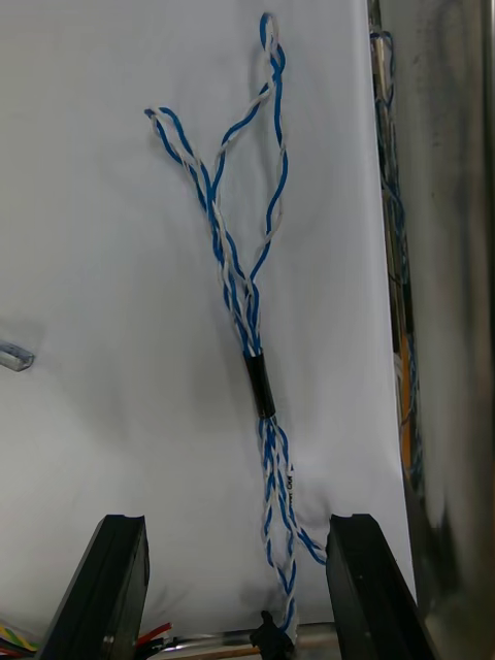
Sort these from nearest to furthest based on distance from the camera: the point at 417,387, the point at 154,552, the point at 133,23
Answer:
the point at 133,23 < the point at 417,387 < the point at 154,552

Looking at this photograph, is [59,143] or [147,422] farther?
[147,422]

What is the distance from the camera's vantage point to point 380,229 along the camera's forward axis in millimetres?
105

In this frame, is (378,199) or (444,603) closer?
(378,199)

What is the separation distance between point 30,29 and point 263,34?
53 mm

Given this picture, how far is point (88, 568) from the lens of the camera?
0.272 feet

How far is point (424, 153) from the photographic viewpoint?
88 millimetres

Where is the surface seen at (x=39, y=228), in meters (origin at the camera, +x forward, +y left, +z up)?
(0.105, 0.052, 0.026)

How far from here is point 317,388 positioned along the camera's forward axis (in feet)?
0.391

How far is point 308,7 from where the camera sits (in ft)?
0.295

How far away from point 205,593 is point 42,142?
5.96 inches

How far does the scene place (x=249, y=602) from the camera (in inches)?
5.70

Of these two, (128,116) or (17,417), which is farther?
(17,417)

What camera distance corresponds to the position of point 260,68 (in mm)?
94

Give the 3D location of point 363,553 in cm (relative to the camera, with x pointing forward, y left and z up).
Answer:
(8.7, -2.7, -4.8)

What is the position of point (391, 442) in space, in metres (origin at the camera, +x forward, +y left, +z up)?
(0.125, -0.047, -0.035)

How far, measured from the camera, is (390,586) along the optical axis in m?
0.079

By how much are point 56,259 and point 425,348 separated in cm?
10.0

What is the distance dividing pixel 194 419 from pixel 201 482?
2.3 cm

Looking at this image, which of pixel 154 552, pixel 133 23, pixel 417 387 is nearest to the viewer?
pixel 133 23

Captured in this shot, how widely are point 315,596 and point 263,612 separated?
0.063 feet

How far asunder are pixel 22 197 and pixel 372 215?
0.293ft

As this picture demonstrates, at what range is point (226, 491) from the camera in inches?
5.13
